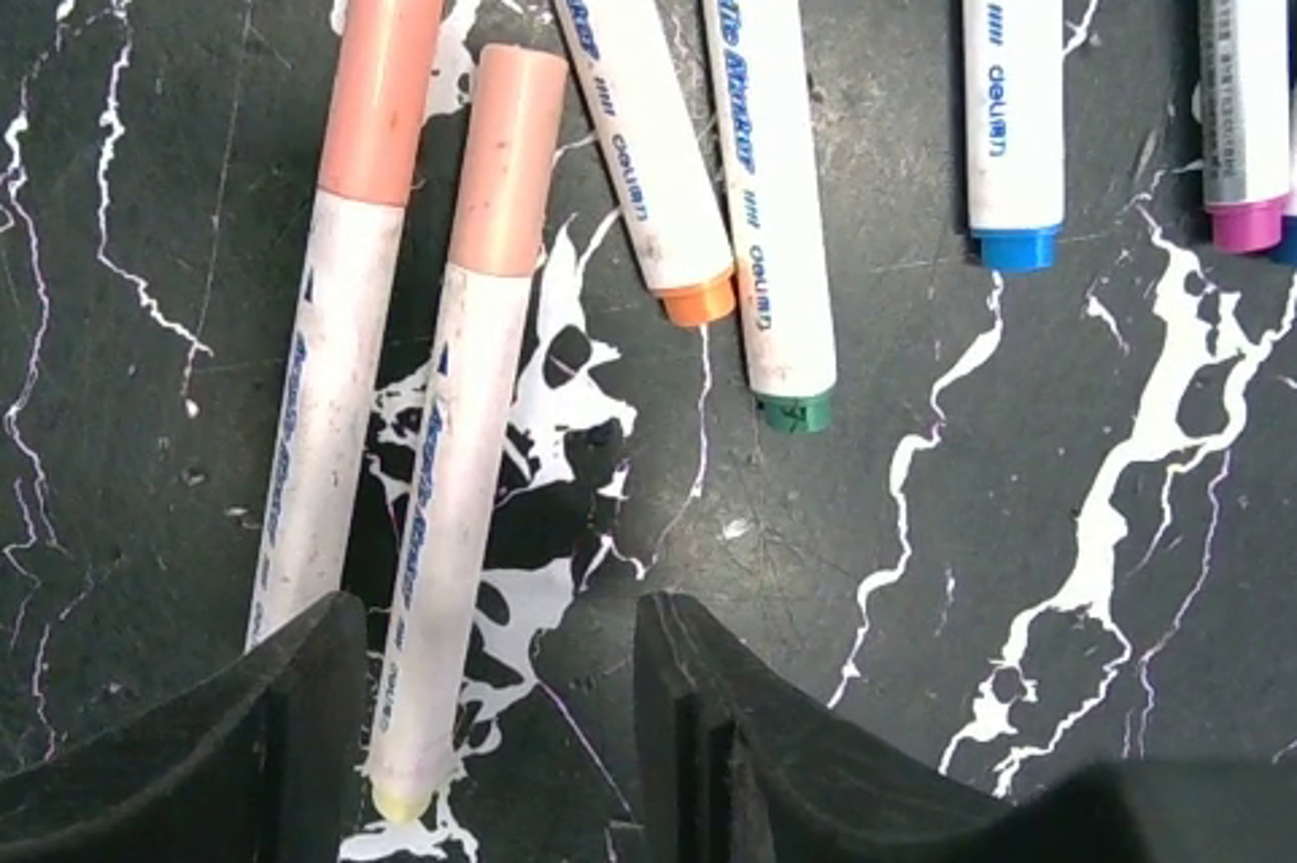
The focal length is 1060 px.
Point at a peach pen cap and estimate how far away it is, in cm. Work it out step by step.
Pixel: (373, 111)
Endpoints: (335, 75), (428, 92)
Apparent span = √((428 - 335)² + (92 - 75)²) = 95 px
Real span ≈ 1.2 cm
Depth = focal length · real span / apparent span = 1060 · 1.2 / 95 = 13.4 cm
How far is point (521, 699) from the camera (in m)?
0.183
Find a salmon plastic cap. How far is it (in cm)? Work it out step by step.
Pixel: (697, 306)
Endpoints: (668, 313), (735, 294)
Apparent span = √((735 - 668)² + (313 - 294)²) = 70 px
Real span ≈ 1.0 cm
Depth = focal length · real span / apparent span = 1060 · 1.0 / 70 = 15.1 cm
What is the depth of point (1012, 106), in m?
0.147
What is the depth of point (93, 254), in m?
0.154
